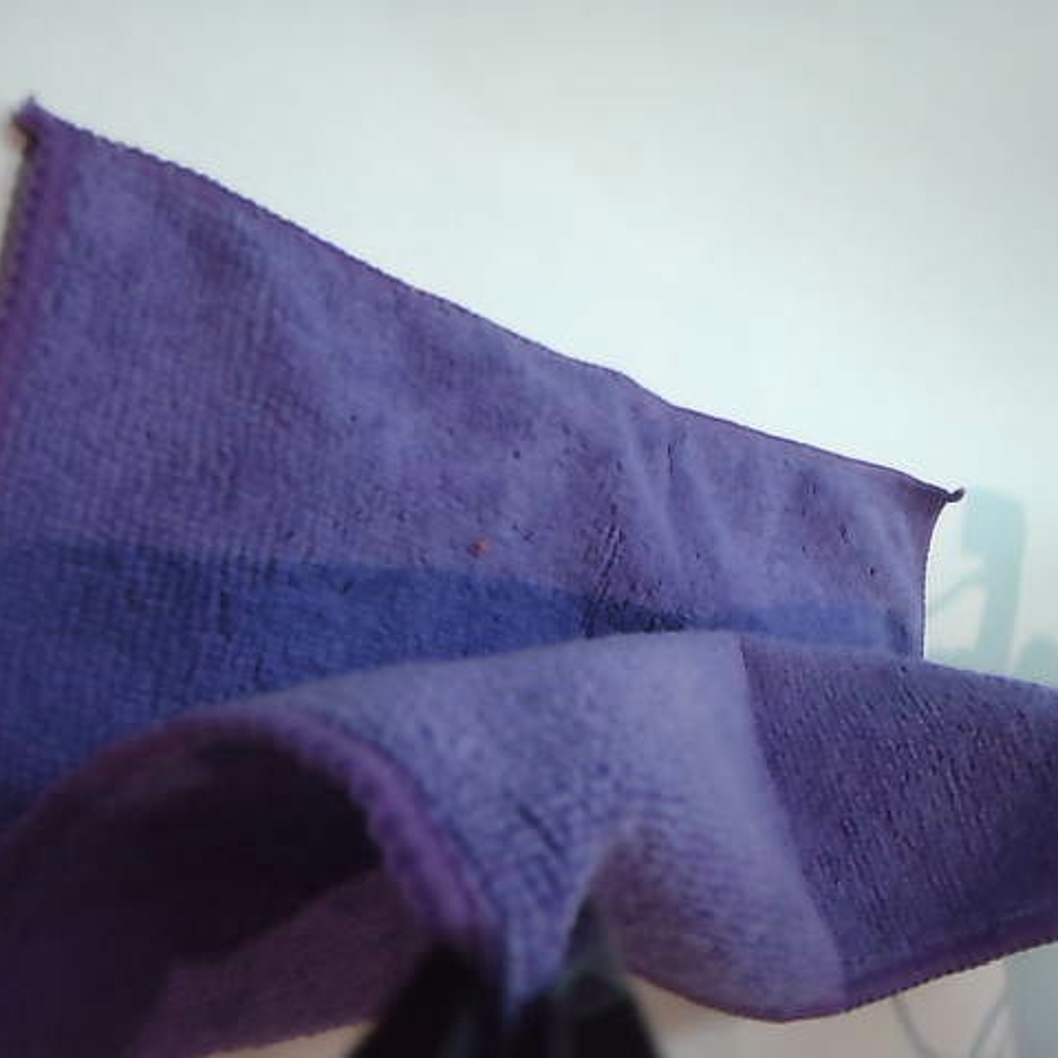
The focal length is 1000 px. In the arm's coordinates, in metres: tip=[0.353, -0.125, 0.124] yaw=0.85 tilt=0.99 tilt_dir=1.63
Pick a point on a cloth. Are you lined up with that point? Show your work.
Cloth: at (351, 638)
Spot straight below the gripper: (213, 839)
Gap right in the picture: about 0.031 m
Gap up in the picture: about 0.027 m
Picture right, in the arm's axes = (cos(yaw), sin(yaw)) = (cos(0.85), sin(0.85)) = (0.660, 0.751)
Picture up, in the arm's axes = (-sin(yaw), cos(yaw)) = (-0.751, 0.660)
Move = gap right * picture right + gap up * picture up = 0.031 * (0.660, 0.751) + 0.027 * (-0.751, 0.660) = (0.000, 0.041) m
Goal = tip + move = (0.353, -0.125) + (0.000, 0.041) = (0.353, -0.084) m
Length of the move = sqrt(0.000^2 + 0.041^2) = 0.041 m
Lined up (within 0.02 m)? 0.041 >= 0.02, so no
